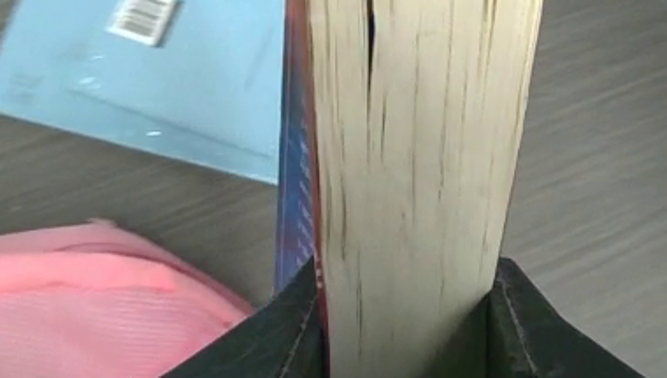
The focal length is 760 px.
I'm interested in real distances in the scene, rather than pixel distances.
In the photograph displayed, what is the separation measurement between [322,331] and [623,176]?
40.1 cm

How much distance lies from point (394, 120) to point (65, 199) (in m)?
0.389

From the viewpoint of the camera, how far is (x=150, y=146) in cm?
45.0

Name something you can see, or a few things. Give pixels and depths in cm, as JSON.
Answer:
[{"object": "book", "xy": [429, 21], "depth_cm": 9.0}]

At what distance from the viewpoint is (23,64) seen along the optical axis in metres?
0.459

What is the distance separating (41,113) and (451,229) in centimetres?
39.8

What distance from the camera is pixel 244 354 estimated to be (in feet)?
0.309

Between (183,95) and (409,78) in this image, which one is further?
(183,95)

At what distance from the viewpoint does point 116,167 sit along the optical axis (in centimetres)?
45.3

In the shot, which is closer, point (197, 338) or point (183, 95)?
point (197, 338)

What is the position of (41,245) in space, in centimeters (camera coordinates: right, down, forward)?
(-14.1, 2.7, 39.1)

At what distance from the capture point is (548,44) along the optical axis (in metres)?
0.479

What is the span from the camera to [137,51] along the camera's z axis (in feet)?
1.514

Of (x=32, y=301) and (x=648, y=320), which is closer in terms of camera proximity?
(x=32, y=301)

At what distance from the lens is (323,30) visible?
0.293 ft

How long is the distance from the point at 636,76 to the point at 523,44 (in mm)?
424

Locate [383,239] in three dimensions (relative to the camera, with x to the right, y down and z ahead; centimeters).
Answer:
(0.7, 0.7, 9.9)

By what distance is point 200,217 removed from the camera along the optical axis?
448 millimetres
